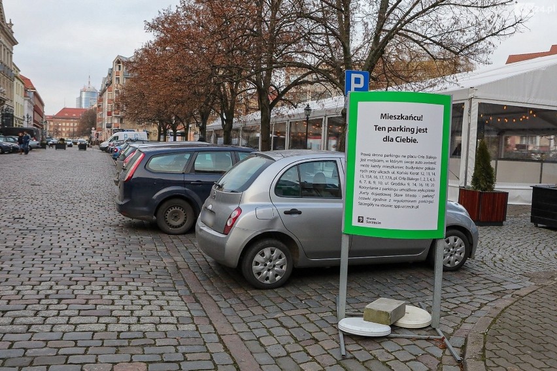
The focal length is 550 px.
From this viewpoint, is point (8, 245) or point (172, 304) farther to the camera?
point (8, 245)

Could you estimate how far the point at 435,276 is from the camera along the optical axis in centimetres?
516

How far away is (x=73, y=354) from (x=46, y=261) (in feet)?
11.1

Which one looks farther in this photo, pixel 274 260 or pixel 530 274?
pixel 530 274

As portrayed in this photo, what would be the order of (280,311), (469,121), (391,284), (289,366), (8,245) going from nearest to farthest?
(289,366) < (280,311) < (391,284) < (8,245) < (469,121)

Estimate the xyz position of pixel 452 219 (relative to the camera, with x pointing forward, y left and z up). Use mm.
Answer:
(7367, -2319, -459)

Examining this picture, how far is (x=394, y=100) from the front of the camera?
4.89 meters

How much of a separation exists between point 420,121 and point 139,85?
41.5 m

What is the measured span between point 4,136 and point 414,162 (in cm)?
5403

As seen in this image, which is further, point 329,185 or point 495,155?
point 495,155

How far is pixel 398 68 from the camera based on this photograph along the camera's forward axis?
731 inches

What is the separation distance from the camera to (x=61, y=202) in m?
13.8

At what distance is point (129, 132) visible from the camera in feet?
198

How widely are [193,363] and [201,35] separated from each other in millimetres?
18653

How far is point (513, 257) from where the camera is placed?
342 inches

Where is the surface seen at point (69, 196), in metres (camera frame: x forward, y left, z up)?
(15.45, 5.85, -0.30)

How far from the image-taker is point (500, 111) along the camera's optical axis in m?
16.4

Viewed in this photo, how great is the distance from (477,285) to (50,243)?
6.25 meters

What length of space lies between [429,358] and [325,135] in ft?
61.4

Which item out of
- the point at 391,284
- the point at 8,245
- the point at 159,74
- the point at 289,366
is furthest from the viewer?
the point at 159,74

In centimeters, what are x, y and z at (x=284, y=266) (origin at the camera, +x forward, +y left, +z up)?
(643, -7, -94)

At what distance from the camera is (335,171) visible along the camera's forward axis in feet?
22.4

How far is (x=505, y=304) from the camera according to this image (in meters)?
5.88
